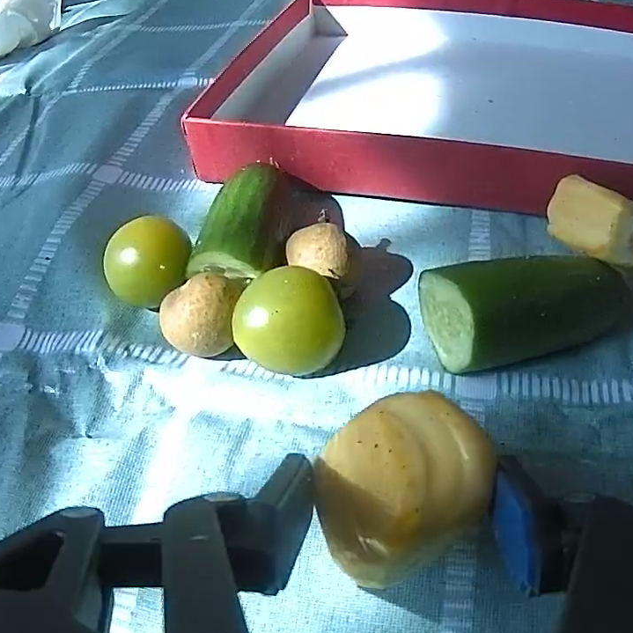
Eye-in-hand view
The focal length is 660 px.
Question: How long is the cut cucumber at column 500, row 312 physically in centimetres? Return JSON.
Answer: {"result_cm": 6.9}

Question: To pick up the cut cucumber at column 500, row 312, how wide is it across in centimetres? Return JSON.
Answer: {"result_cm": 3.2}

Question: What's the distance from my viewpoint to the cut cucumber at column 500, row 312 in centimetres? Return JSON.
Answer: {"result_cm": 19.6}

